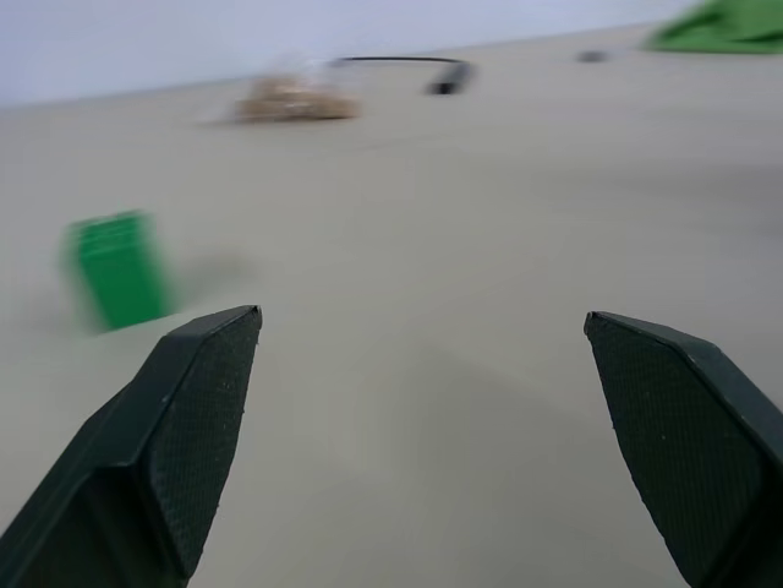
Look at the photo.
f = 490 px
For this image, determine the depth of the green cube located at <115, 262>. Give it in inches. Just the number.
7.5
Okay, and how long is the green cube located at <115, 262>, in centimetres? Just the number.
4.7
